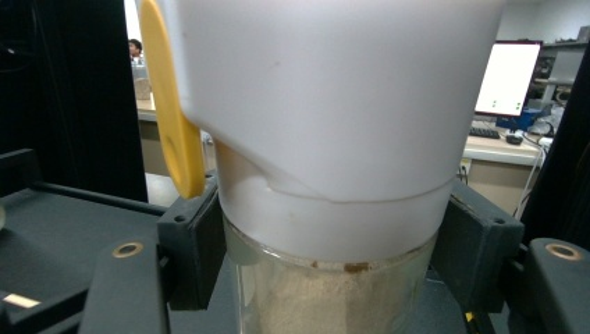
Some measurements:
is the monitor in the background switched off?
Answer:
no, its screen is lit up.
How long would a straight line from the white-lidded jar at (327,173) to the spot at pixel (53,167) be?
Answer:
155.1 cm.
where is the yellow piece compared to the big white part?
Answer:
the yellow piece is on the left side of the white part.
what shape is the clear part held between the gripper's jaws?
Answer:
round, like a cylinder
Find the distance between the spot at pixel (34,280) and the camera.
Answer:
20.0 cm.
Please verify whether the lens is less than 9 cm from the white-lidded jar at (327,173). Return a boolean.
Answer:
True
